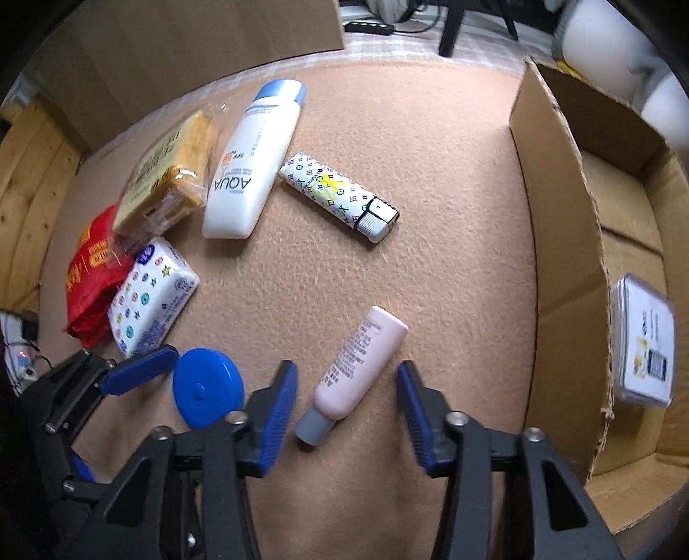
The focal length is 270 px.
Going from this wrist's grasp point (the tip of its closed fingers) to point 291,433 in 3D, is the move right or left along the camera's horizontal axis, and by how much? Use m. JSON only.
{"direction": "left", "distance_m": 0.030}

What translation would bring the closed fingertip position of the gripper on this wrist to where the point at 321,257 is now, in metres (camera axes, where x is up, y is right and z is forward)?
(0.059, -0.014, 0.016)

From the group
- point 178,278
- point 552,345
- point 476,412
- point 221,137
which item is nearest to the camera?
point 552,345

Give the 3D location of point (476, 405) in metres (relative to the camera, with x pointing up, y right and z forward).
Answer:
(-0.053, 0.066, 0.114)

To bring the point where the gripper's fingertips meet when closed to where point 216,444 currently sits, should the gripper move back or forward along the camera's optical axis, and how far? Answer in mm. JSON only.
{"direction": "back", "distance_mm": 66}

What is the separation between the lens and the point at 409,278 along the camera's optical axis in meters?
0.134

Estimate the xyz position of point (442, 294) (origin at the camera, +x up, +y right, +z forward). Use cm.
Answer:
(0.3, 4.9, 12.9)

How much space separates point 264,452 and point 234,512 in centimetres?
2.7

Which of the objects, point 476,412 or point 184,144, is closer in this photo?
point 476,412

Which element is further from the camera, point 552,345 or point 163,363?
point 163,363

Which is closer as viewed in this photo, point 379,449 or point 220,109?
point 379,449

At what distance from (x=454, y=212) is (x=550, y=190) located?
0.058m

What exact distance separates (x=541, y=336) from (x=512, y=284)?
33 millimetres

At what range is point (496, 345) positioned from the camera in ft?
0.389

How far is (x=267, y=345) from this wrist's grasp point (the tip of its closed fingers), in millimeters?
47

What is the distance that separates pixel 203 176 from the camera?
0.481 feet

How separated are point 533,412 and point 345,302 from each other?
115 mm

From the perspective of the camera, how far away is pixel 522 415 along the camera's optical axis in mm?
107

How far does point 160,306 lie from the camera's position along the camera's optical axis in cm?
13.4

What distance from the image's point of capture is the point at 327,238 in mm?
147

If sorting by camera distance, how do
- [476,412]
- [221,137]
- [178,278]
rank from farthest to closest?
1. [221,137]
2. [178,278]
3. [476,412]

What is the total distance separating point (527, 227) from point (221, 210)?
0.183 metres

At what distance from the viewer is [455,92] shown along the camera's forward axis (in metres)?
0.158

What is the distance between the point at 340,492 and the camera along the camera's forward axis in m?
0.116

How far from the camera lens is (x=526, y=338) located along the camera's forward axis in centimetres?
11.6

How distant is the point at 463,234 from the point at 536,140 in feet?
0.253

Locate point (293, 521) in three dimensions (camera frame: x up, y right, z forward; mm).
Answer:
(-132, -31, 115)
